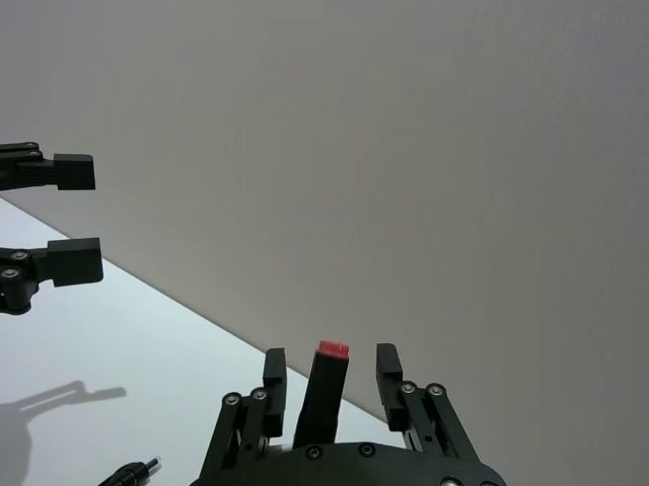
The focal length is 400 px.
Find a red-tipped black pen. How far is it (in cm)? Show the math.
Location: (325, 385)
Endpoints: (306, 393), (341, 400)
Size in the image = sqrt((341 - 306)^2 + (400 - 393)^2) = 36 px
Real size ≈ 1.2 cm
Depth = focal length * real size / size in the image = 400 * 1.2 / 36 = 13.3 cm
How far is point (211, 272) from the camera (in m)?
0.412
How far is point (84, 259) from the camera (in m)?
0.160
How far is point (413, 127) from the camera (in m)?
0.279
